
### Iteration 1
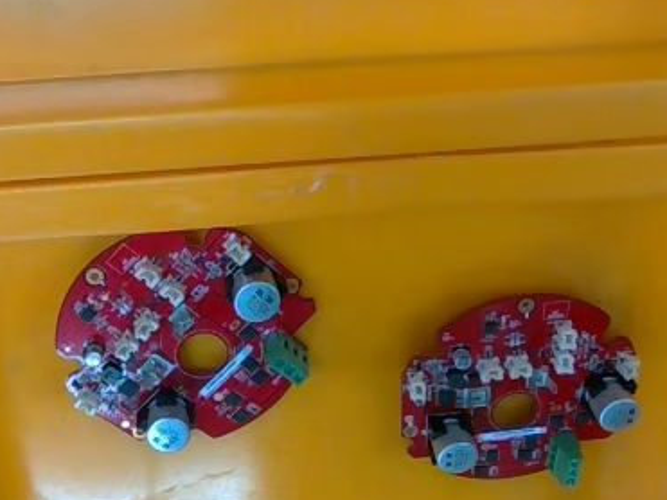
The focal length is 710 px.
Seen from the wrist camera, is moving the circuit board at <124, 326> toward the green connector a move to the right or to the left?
Right


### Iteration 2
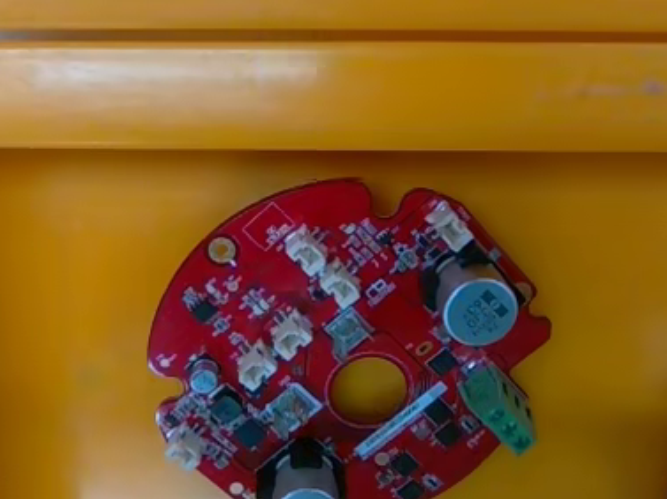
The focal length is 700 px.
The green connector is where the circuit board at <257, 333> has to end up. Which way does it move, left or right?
Right

